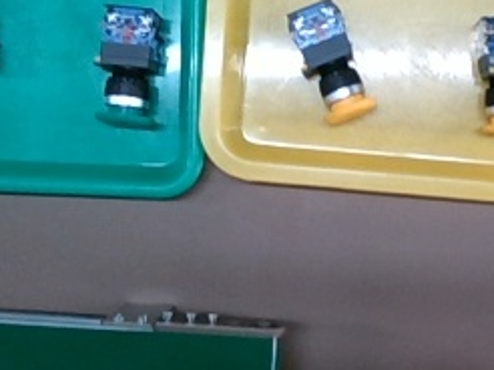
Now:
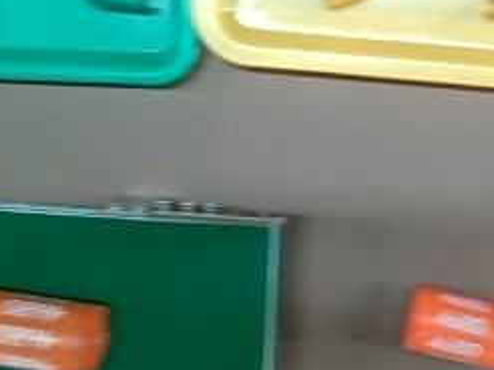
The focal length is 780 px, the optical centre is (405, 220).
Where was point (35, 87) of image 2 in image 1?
[43, 199]
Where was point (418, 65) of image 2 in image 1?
[414, 180]
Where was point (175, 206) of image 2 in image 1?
[179, 316]
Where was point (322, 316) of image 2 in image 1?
out of view
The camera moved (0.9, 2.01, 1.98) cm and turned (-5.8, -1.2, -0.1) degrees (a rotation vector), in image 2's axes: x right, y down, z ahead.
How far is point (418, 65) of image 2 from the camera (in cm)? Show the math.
Same point in image 1: (414, 180)
Lens distortion: small
Corrected for the turn = (414, 180) rotated by (5.8, 1.2, 0.1) degrees = (431, 100)
Shift in y = 100 − 65 = 35 px
Pixels from centre = 100 − 220 = -120 px
Depth = (focal length × move down − pixels from centre × move ahead) ÷ shift = (780 × 2.01 − (-120) × 1.98) ÷ 35 = (1567.8 − (-237.6)) ÷ 35 = 1805.4 ÷ 35 = 51.6 cm
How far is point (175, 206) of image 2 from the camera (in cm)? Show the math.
Same point in image 1: (179, 316)
Lens distortion: small
Corrected for the turn = (179, 316) rotated by (5.8, 1.2, 0.1) degrees = (198, 236)
Shift in y = 236 − 206 = 30 px
Pixels from centre = 236 − 220 = 16 px
Depth = (focal length × move down − pixels from centre × move ahead) ÷ shift = (780 × 2.01 − 16 × 1.98) ÷ 30 = (1567.8 − 31.68) ÷ 30 = 1536.12 ÷ 30 = 51.2 cm
